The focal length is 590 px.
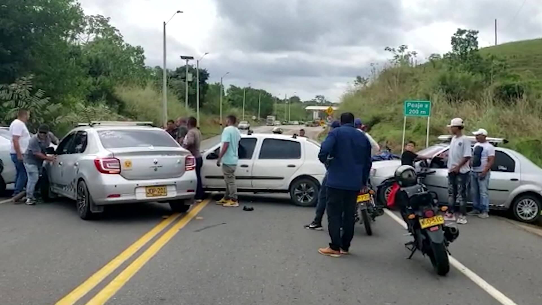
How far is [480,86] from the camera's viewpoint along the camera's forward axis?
33.1m

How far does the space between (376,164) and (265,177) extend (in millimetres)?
2525

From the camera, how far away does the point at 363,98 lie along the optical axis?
46156mm

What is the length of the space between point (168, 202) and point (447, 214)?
509 centimetres

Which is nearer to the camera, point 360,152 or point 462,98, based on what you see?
point 360,152

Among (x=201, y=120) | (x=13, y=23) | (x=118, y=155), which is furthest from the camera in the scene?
(x=201, y=120)

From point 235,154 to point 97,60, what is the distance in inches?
1782

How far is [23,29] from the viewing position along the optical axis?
89.6 feet

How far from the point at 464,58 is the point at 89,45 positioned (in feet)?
129

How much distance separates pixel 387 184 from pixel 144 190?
5.23 metres

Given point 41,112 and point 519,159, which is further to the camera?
point 41,112

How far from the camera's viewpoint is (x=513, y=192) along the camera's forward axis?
11531 millimetres

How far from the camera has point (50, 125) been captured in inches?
1078

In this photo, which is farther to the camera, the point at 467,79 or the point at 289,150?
the point at 467,79

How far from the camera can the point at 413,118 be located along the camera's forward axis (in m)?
33.3

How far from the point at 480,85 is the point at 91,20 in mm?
48134

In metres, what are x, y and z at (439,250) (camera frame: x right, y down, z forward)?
(1.87, 1.09, 6.58)

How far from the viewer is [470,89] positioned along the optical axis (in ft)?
109

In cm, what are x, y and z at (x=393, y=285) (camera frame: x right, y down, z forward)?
(128, 138, 616)

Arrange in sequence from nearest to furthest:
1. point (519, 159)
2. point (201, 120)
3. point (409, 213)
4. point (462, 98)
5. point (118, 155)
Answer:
1. point (409, 213)
2. point (118, 155)
3. point (519, 159)
4. point (462, 98)
5. point (201, 120)

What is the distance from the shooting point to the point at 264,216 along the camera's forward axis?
411 inches

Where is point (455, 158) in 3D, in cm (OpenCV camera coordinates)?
(328, 11, 1053)

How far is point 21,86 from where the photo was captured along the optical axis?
2603cm
